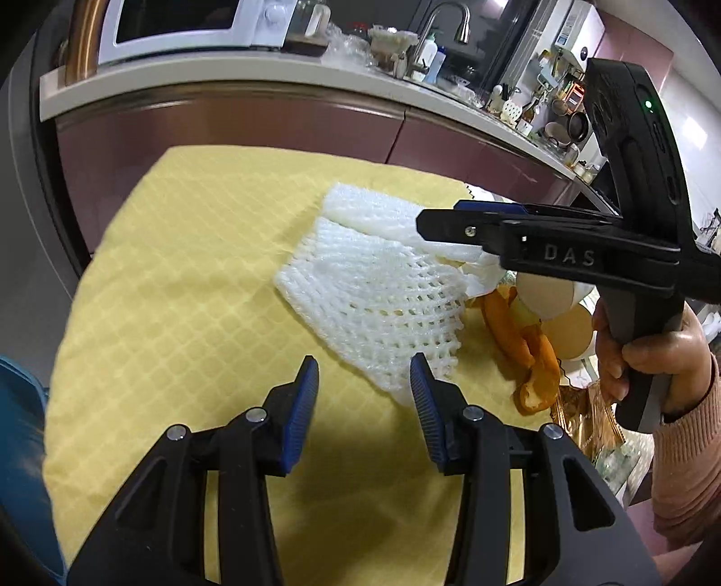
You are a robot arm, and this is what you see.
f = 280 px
How distant is the yellow tablecloth at pixel (189,289) from the point at (541,110)? Tell me briefly.
About 2408 millimetres apart.
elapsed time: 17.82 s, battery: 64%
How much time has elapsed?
17.82 s
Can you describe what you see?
In a kitchen, a white foam mesh lies on a yellow-covered surface in front of your gripper's jaws, while a person's hand at the right holds a black device marked DAS near some orange peel.
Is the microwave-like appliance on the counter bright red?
No, the appliance on the counter is white.
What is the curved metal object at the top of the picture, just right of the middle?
It is a kitchen faucet.
please estimate depth for the yellow tablecloth at pixel (189,289)
Tell me briefly.
That's 132 millimetres.
Relative to the point at (410,120), how far back does the point at (541,110) sit? Tell me briefly.
The point at (541,110) sits 884 millimetres further back.
